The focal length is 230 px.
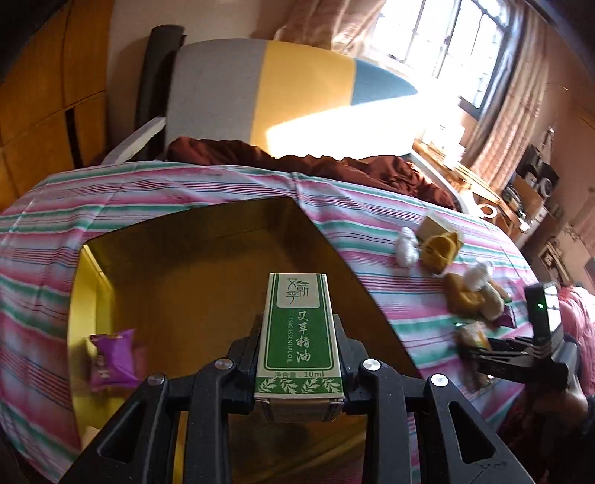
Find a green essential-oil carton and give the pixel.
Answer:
(299,328)

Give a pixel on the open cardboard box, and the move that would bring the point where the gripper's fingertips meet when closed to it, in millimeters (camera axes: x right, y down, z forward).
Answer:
(208, 268), offset (-103, -25, 126)

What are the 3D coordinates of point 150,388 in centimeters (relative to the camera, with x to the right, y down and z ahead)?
(-4.8, 4.3, 5.6)

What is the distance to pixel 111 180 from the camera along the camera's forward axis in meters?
0.341

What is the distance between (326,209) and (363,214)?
0.073m

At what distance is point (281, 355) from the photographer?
0.080 meters

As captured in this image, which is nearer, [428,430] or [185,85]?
[428,430]

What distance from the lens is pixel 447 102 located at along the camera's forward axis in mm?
960

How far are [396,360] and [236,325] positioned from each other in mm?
159

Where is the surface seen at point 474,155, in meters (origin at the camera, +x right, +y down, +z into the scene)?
(1.382, -0.806, 1.221)

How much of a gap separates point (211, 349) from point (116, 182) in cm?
40.2

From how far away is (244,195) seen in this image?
1.209 ft

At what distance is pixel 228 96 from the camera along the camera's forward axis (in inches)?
27.85

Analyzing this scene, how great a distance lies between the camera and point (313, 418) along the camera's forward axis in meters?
0.072

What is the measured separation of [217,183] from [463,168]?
4.978 feet

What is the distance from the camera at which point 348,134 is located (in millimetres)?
881

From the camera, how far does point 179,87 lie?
0.637 metres

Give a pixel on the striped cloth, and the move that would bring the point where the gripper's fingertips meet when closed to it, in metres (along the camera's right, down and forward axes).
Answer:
[208,186], offset (-0.154, -0.164, 0.238)

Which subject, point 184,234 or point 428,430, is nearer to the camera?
point 428,430

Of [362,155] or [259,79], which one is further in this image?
[362,155]
